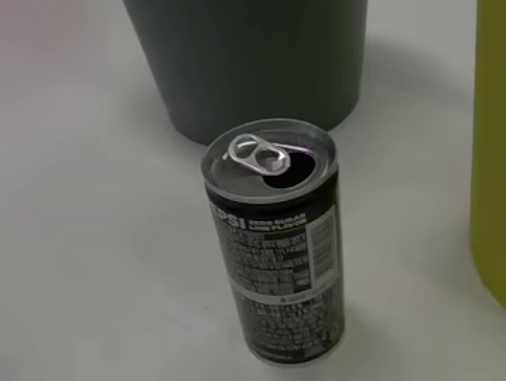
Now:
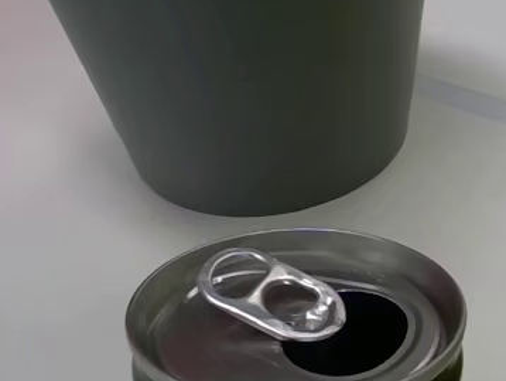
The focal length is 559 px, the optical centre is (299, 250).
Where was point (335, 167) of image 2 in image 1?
[303, 119]
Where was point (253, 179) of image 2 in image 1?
[249, 123]
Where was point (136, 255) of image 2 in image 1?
[169, 172]
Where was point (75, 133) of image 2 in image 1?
[125, 97]
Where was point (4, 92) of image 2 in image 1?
[70, 67]
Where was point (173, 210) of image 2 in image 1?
[194, 146]
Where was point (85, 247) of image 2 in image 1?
[135, 166]
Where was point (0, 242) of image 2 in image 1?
[77, 163]
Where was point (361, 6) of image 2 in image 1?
[317, 12]
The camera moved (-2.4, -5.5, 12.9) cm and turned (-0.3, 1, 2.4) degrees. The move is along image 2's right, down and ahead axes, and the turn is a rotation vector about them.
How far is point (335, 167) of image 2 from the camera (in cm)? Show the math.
Match in image 1: (303, 119)
Lens distortion: small
With the camera's turn undone = (303, 119) rotated by (0.3, -1, -2.4) degrees = (288, 116)
Parallax in y = 116 - 167 = -51 px
Pixels from centre = 116 - 250 = -134 px
Depth = (focal length * move down - pixels from centre * move ahead) / parallax = (559 * (-5.5) - (-134) * 12.9) / (-51) = (-3074.5 - (-1728.6)) / (-51) = -1345.9 / (-51) = 26.4 cm
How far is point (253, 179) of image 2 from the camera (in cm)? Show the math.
Match in image 1: (249, 123)
Lens distortion: small
With the camera's turn undone = (249, 123) rotated by (0.3, -1, -2.4) degrees = (234, 122)
Parallax in y = 122 - 179 = -57 px
Pixels from centre = 122 - 250 = -128 px
Depth = (focal length * move down - pixels from centre * move ahead) / parallax = (559 * (-5.5) - (-128) * 12.9) / (-57) = (-3074.5 - (-1651.2)) / (-57) = -1423.3 / (-57) = 25.0 cm
